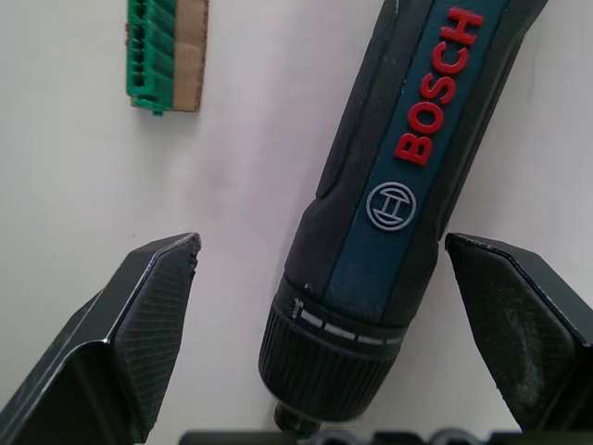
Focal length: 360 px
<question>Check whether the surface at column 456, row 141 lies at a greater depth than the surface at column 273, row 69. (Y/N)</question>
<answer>N</answer>
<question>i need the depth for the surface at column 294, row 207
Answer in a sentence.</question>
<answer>The depth is 4.7 inches.</answer>
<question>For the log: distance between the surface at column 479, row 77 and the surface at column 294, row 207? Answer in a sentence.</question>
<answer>The distance is about 2.5 inches.</answer>
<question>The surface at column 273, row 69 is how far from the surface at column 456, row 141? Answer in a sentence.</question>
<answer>The distance is about 2.4 inches.</answer>
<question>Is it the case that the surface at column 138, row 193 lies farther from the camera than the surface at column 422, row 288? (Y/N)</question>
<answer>Y</answer>
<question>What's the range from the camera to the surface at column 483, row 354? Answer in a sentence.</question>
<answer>It's about 3.3 inches away.</answer>
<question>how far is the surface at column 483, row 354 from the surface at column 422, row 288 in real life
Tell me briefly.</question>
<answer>approx 0.8 inches</answer>
